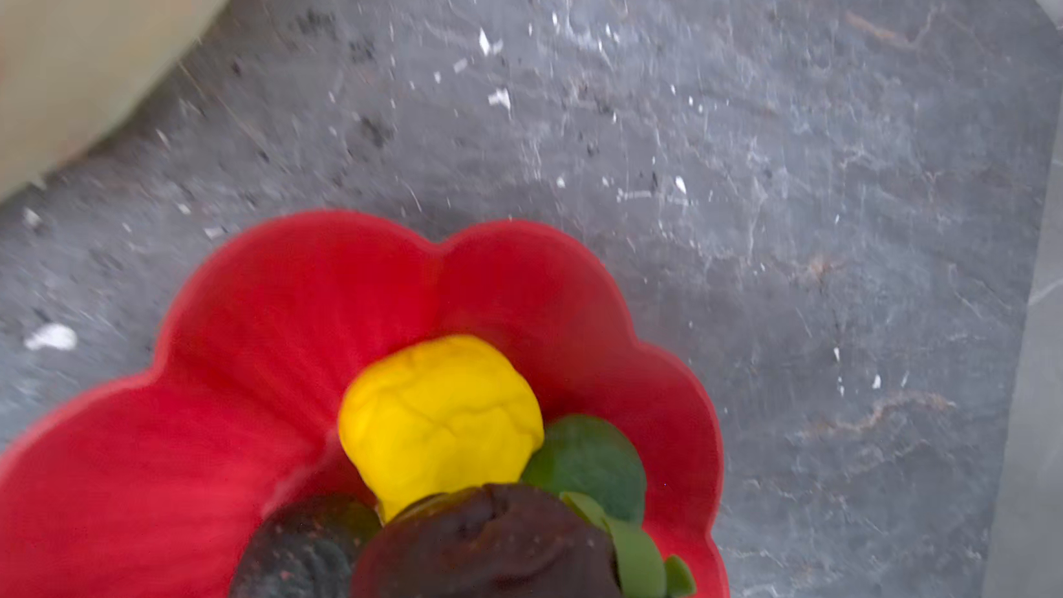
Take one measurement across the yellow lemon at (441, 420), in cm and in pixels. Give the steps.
True size ≈ 6.5 cm
Edge pixels: (344, 450), (532, 392)
Apparent size = √((532 - 344)² + (450 - 392)²) = 197 px
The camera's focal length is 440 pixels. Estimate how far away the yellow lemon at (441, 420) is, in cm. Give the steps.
Distance = focal length × true size / apparent size = 440 × 6.5 / 197 = 14.5 cm
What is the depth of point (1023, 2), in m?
0.390
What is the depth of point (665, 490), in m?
0.203
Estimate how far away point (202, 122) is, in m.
0.167
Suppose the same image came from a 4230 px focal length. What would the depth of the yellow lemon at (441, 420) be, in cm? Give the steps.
Distance = focal length × true size / apparent size = 4230 × 6.5 / 197 = 139.6 cm
